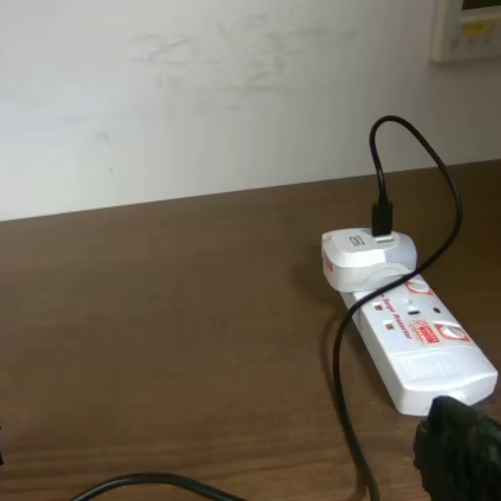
Question: In the approach direction, what's the distance between the fingertips and the white adapter located at (430, 362)? Report lengths in cm. Leave out the unit.
Answer: 16.2

Question: On which side, left or right, of the fingers is the white adapter located at (430, 362)?
Answer: right

